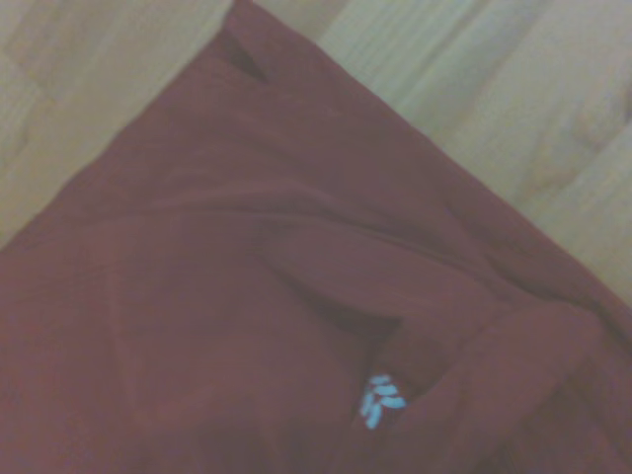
(1) Of the two, the point at <354, 136> and the point at <29, 22>, which is closest to the camera?
Solution: the point at <354, 136>
(2) What's the camera depth reading for the point at <184, 357> in cm? Say it as you would aloud.
Solution: twenty-four centimetres
(3) Is the point at <230, 118> nearer than 60 centimetres to the camera or not?
Solution: yes
(4) Let me know the depth of the point at <365, 285>. Answer in cm. Say it as you would aloud.
Solution: twenty-two centimetres
